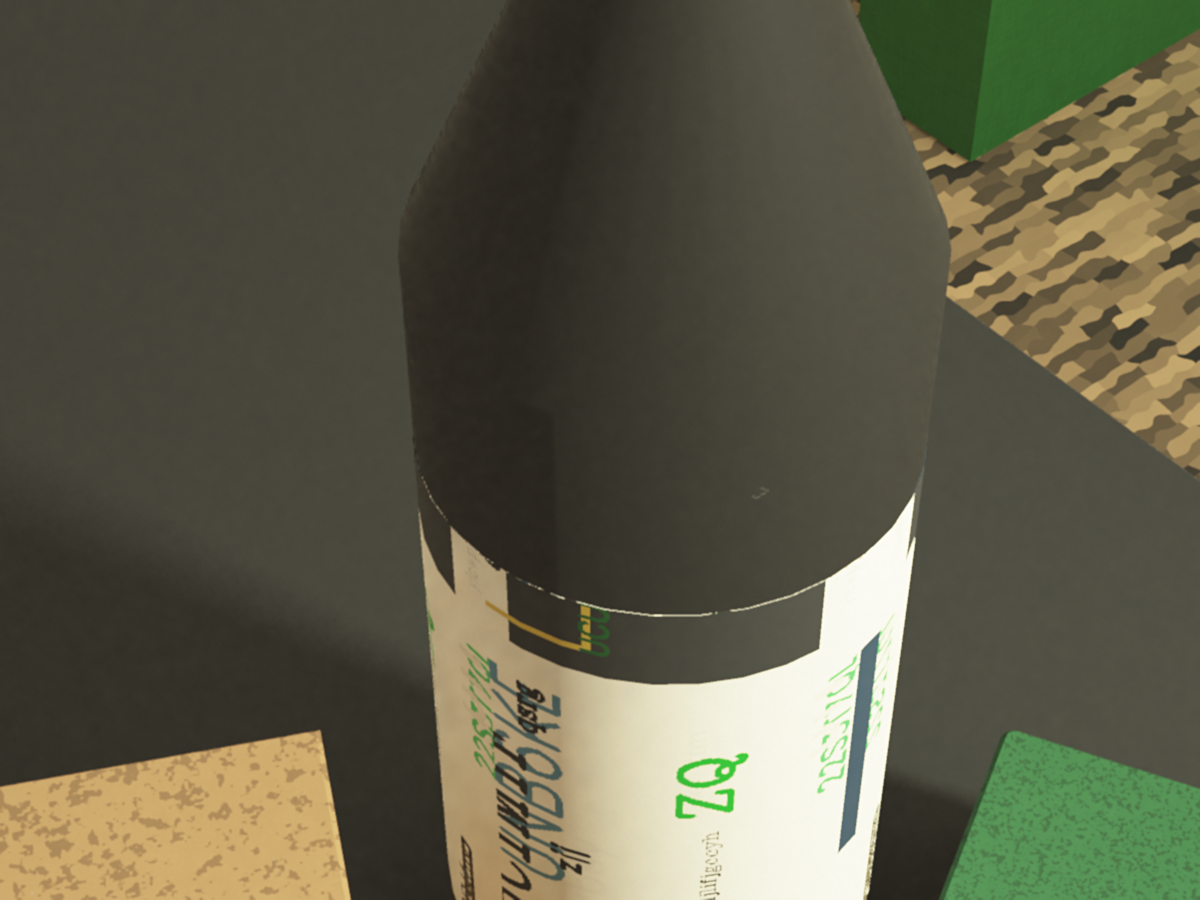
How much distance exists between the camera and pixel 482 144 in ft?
1.028

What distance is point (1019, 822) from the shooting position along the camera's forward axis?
454 mm

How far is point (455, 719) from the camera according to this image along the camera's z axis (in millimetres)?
387

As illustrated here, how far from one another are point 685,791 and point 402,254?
3.67 inches

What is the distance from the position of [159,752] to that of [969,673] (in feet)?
0.560

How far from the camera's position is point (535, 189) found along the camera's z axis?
1.006 ft

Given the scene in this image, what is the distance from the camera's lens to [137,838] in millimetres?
374

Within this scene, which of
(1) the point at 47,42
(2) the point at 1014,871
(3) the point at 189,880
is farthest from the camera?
(1) the point at 47,42

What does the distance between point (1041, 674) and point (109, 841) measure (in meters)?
0.225

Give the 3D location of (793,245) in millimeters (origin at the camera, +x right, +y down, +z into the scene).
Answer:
(24, -25, 306)

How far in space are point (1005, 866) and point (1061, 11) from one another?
1.369 m

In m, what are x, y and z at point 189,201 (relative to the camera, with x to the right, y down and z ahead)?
(-0.105, -0.064, 0.631)

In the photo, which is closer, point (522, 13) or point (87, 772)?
point (522, 13)

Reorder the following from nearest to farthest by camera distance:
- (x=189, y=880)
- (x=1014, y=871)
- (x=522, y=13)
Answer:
(x=522, y=13)
(x=189, y=880)
(x=1014, y=871)

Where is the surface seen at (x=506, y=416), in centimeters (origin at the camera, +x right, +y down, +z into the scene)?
(-1.2, -0.4, 32.1)

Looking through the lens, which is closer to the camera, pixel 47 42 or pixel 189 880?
pixel 189 880

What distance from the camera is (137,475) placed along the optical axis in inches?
22.19

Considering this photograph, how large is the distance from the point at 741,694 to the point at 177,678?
7.98 inches

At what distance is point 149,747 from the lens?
1.672ft

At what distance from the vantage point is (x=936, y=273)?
1.077ft

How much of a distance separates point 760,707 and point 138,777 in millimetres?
99

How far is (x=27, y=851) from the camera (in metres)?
0.372

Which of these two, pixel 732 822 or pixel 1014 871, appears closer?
pixel 732 822
